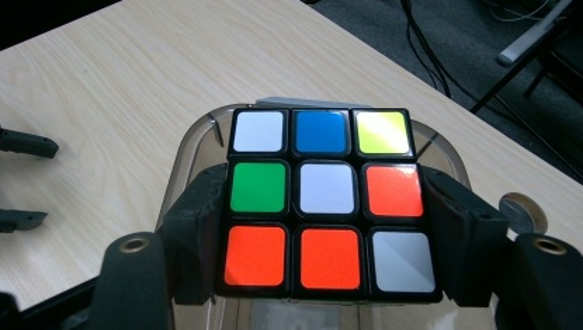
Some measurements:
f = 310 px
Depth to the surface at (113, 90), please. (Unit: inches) 13.4 in
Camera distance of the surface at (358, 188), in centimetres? 9.0 cm
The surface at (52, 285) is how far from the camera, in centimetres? 24.3 cm
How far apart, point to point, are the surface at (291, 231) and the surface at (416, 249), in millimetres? 34 mm
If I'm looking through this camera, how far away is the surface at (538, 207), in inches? 12.5 in
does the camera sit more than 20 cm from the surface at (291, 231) no
